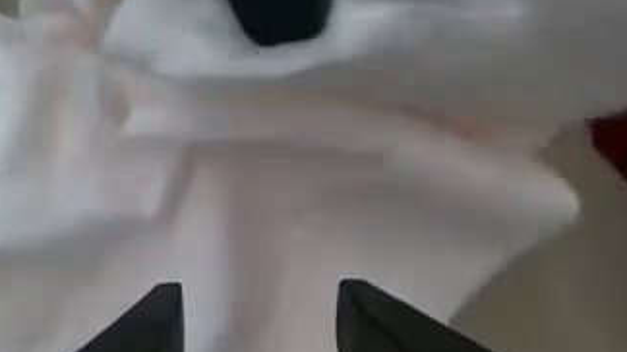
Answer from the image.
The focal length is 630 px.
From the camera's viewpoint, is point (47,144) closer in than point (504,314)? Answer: Yes
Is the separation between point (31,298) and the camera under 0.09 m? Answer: No
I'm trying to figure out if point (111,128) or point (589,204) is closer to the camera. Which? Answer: Closer: point (111,128)
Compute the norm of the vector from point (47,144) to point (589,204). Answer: Roughly 0.149 m.
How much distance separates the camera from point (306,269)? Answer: Close to 0.153 m.
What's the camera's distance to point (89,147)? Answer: That's 0.138 m.
